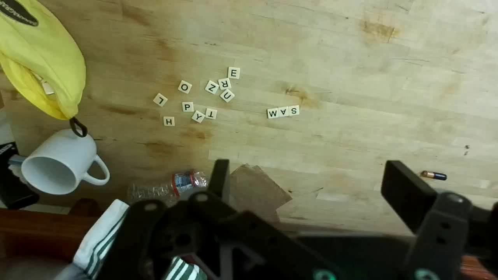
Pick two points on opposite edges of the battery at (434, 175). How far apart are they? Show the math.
Physical size ≈ 6.2 cm
Edge pixels: (420, 172), (447, 178)
Size in the image = √((447 − 420)² + (178 − 172)²) = 28 px
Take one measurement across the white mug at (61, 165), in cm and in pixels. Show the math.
Physical size ≈ 9.5 cm
Edge pixels: (48, 138), (74, 190)
Size in the image = √((74 − 48)² + (190 − 138)²) = 58 px
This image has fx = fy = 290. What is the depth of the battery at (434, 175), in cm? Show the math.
Distance from the camera = focal length × physical size ÷ size in the image = 290 × 6.2 ÷ 28 = 64.2 cm
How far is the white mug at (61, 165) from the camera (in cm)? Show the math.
Distance from the camera = focal length × physical size ÷ size in the image = 290 × 9.5 ÷ 58 = 47.5 cm
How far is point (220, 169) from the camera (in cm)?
14.2
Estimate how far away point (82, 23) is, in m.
0.427
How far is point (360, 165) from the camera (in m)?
0.591
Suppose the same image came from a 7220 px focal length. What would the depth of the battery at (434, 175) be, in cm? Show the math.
Distance from the camera = focal length × physical size ÷ size in the image = 7220 × 6.2 ÷ 28 = 1598.7 cm
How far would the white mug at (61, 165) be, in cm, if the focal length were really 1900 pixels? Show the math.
Distance from the camera = focal length × physical size ÷ size in the image = 1900 × 9.5 ÷ 58 = 311.2 cm
